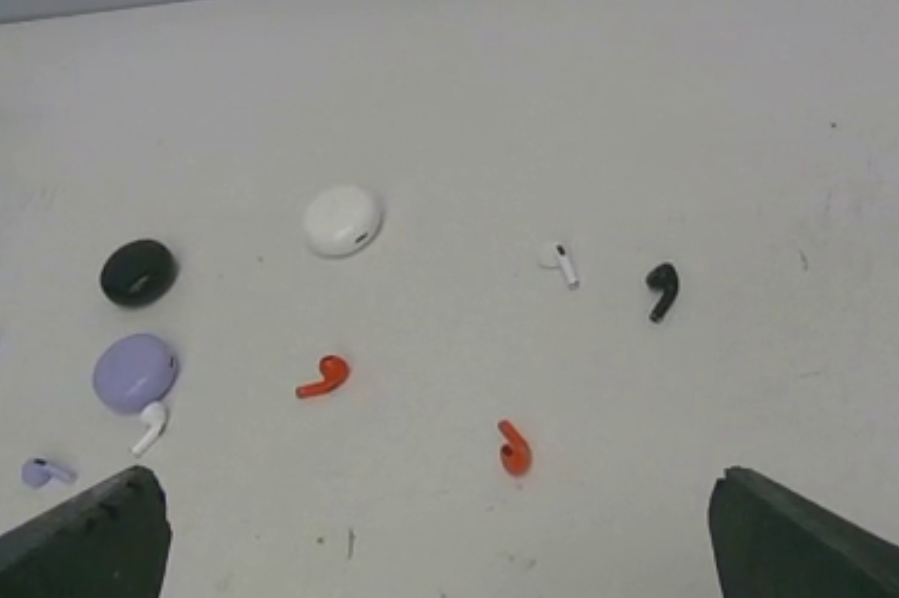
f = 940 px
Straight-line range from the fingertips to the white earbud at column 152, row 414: 0.412 meters.
